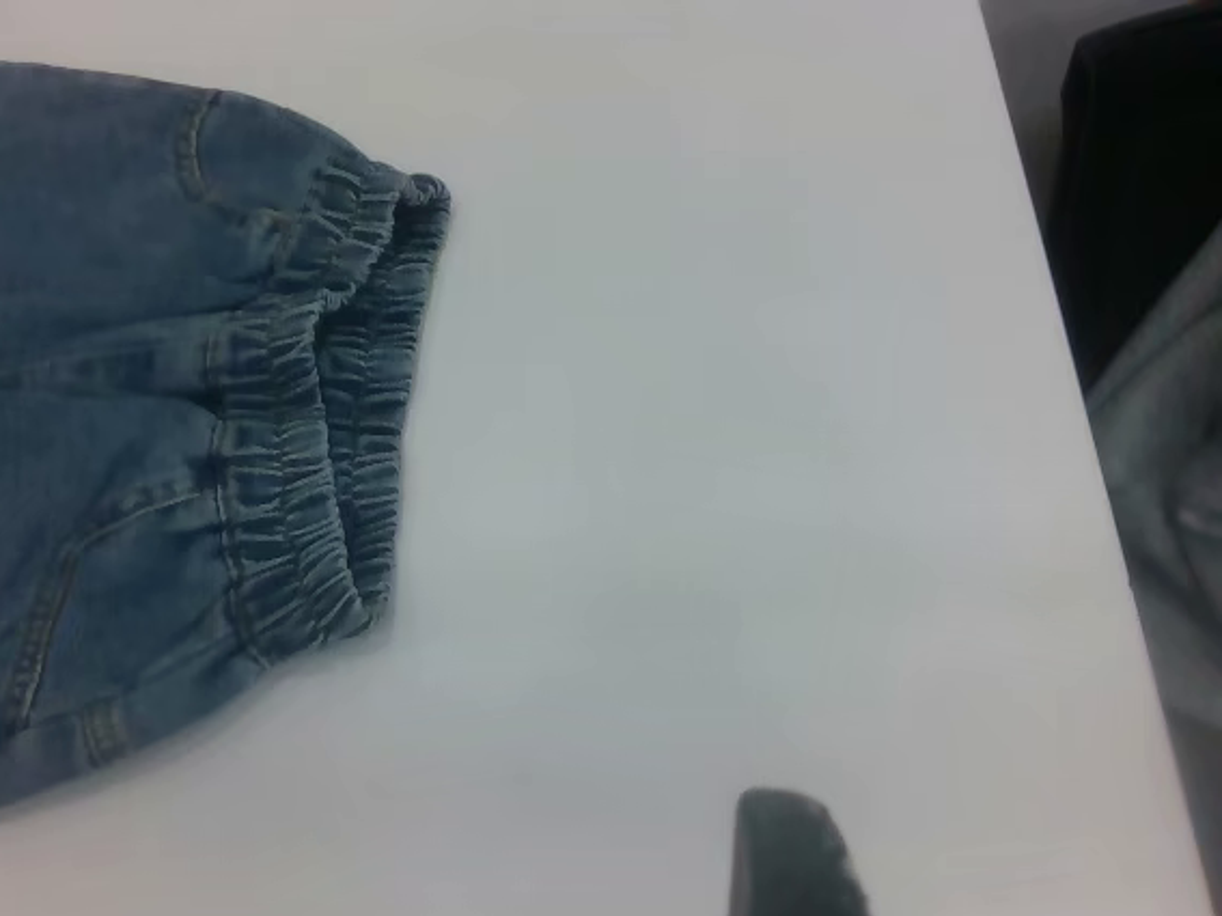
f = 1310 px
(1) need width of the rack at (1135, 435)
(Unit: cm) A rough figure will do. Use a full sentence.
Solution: I don't see the rack anywhere in the frame.
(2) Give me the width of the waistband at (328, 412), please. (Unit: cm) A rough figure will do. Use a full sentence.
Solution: The waistband at (328, 412) has a width of 7 centimetres.
